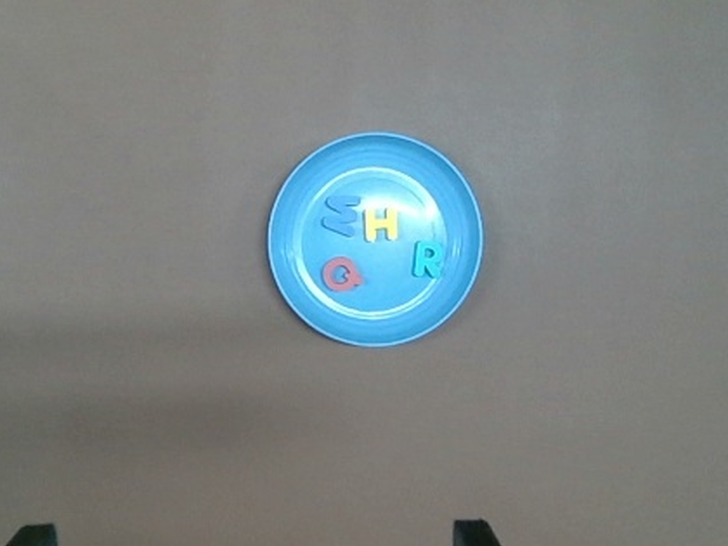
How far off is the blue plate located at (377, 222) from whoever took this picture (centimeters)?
I'd say 63.5 cm.
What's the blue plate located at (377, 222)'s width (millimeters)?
Something like 197 mm.
